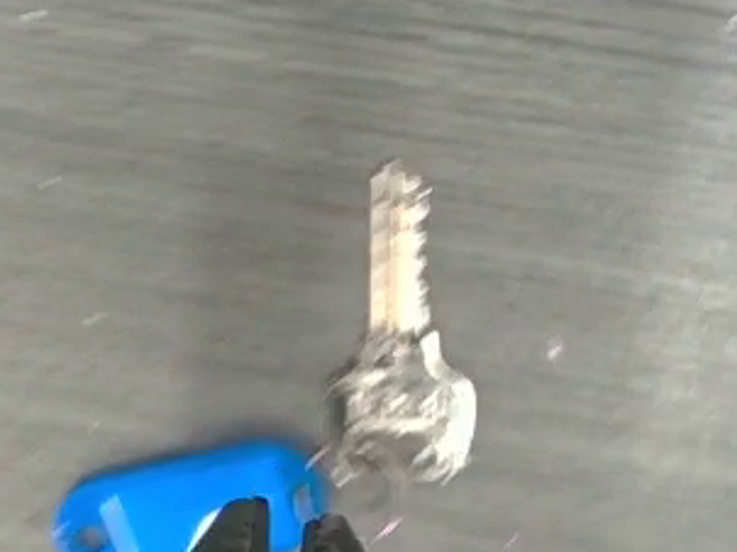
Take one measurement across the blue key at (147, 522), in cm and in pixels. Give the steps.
Physical size ≈ 5.0 cm
Opposite edges: (52, 543), (324, 485)
Size in the image = √((324 - 52)² + (543 - 485)²) = 278 px
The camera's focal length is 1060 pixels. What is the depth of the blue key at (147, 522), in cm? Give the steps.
Depth = focal length × physical size / size in the image = 1060 × 5.0 / 278 = 19.1 cm
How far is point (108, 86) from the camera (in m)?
0.168
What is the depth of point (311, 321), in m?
0.176
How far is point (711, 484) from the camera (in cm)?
17.8
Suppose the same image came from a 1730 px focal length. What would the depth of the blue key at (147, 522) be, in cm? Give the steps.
Depth = focal length × physical size / size in the image = 1730 × 5.0 / 278 = 31.1 cm
